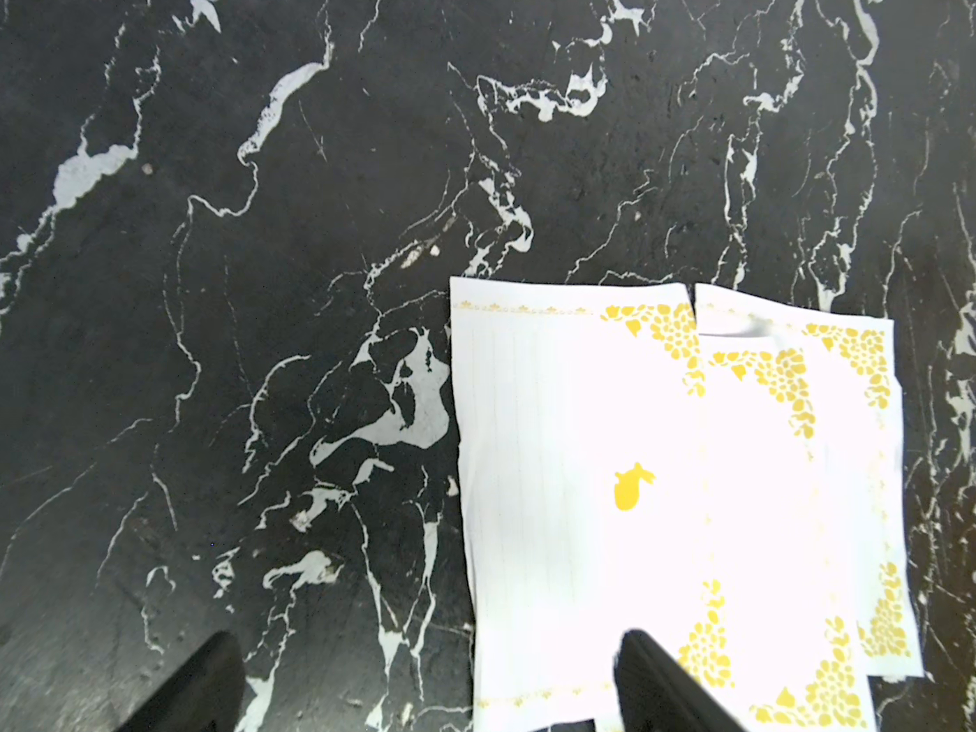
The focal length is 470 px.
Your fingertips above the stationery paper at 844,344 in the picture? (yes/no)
No.
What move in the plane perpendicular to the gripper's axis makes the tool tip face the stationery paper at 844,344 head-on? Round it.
The move is 19 centimetres right and 1 centimetre up.
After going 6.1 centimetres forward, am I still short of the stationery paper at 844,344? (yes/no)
Yes.
